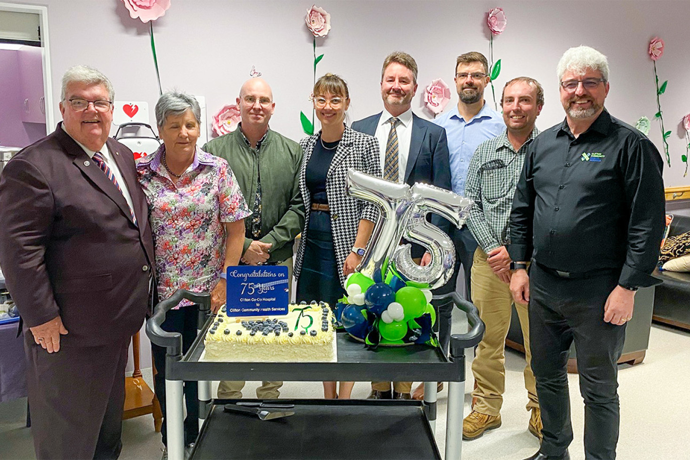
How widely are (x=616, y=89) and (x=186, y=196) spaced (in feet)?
14.6

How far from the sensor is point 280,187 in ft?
8.35

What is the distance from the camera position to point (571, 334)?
2188mm

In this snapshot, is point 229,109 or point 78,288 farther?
point 229,109

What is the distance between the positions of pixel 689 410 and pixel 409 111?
7.11 feet

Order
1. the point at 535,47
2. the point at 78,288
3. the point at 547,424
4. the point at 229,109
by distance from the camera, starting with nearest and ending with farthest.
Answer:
the point at 78,288
the point at 547,424
the point at 229,109
the point at 535,47

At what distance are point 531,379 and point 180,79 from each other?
2499mm

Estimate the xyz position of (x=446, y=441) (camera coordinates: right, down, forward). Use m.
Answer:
(0.26, 0.54, 1.46)

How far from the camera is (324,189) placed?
2.47 m

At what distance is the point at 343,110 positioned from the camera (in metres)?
2.42

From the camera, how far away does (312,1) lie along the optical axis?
12.0 ft

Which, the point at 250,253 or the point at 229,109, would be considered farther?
the point at 229,109

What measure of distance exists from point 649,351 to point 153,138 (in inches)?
138

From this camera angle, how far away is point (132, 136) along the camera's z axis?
3.24m

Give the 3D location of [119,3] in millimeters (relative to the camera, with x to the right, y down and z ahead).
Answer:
(-1222, -1229, 3121)

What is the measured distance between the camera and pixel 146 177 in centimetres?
211

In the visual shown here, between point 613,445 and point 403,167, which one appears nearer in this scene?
point 613,445

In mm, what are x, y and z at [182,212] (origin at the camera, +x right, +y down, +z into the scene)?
(-589, -65, 2082)

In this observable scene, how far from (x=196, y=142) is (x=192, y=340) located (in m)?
0.77

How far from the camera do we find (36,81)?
3.35 m

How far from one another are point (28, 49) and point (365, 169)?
228cm

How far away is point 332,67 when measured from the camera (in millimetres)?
3803

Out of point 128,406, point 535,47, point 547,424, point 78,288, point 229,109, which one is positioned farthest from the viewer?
point 535,47
